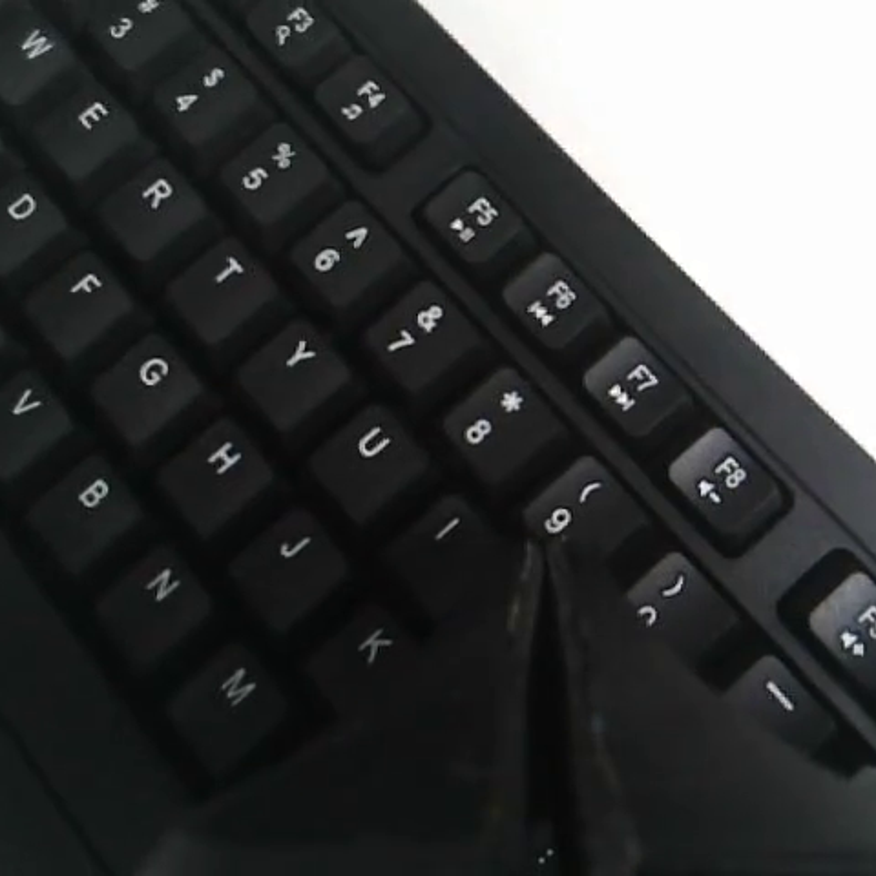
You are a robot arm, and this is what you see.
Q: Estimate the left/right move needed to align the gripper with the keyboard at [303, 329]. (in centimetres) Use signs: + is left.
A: 4
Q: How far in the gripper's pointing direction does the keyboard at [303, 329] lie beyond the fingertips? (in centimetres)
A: 4
